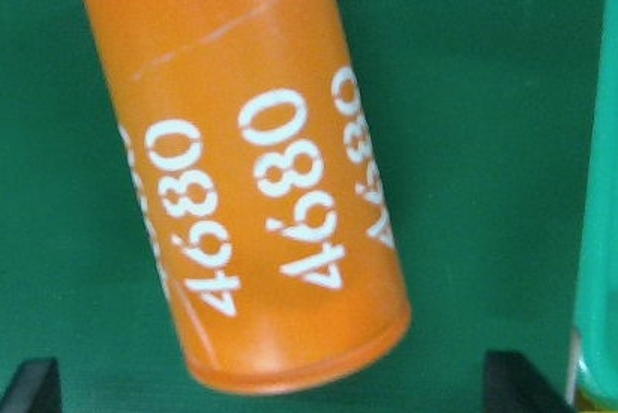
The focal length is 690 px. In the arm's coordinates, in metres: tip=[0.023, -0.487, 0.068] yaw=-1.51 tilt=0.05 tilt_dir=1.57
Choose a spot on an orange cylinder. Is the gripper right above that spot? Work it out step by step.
Orange cylinder: at (242, 141)
Going straight down, the gripper lands at: (268, 370)
Offset right in the picture ≈ -0.004 m
Offset up in the picture ≈ 0.059 m
Picture right, in the arm's axes = (cos(yaw), sin(yaw)) = (cos(-1.51), sin(-1.51)) = (0.061, -0.998)
Picture up, in the arm's axes = (-sin(yaw), cos(yaw)) = (0.998, 0.061)
Move = offset right × picture right + offset up × picture up = -0.004 × (0.061, -0.998) + 0.059 × (0.998, 0.061) = (0.059, 0.008) m
Target = tip + move = (0.023, -0.487) + (0.059, 0.008) = (0.082, -0.479) m
Length of the move = √(0.059² + 0.008²) = 0.060 m
Lined up (within 0.02 m)? 0.060 ≥ 0.02, so no
